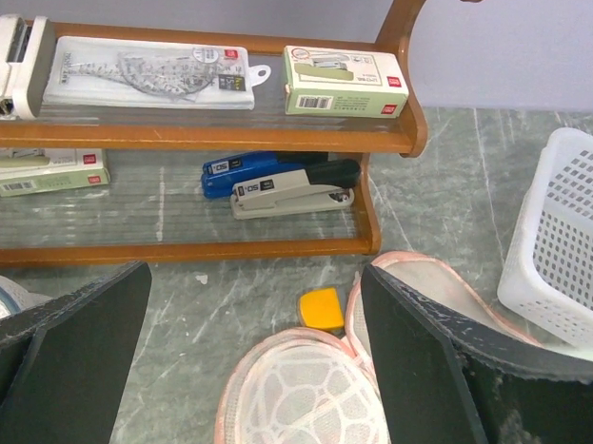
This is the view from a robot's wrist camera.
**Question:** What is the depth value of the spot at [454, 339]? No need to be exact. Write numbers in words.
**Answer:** Three inches

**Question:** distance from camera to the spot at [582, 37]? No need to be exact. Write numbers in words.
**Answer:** Twenty-four inches

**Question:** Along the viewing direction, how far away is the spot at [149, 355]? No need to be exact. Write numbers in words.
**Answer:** Fifteen inches

